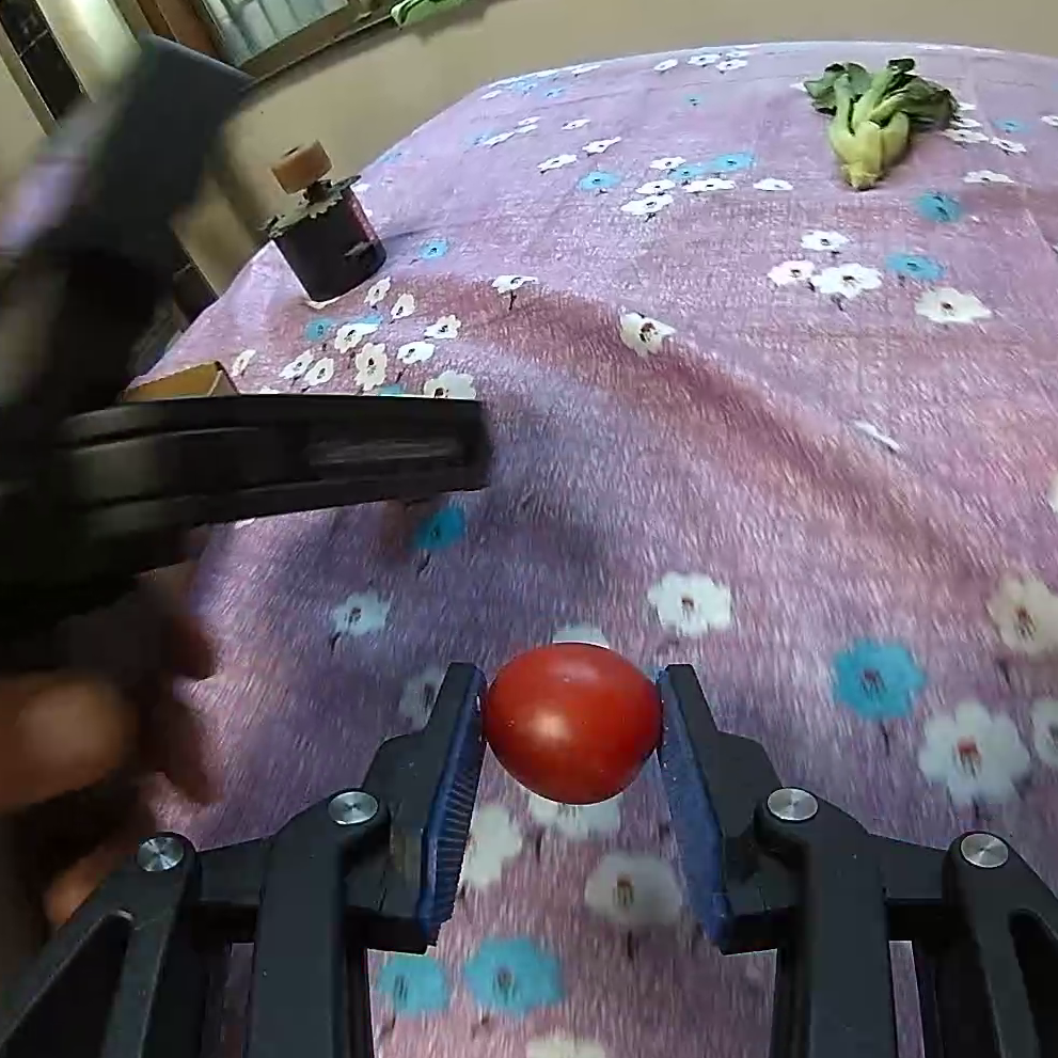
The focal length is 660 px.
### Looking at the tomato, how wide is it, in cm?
3.1 cm.

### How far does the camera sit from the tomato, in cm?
10.4 cm.

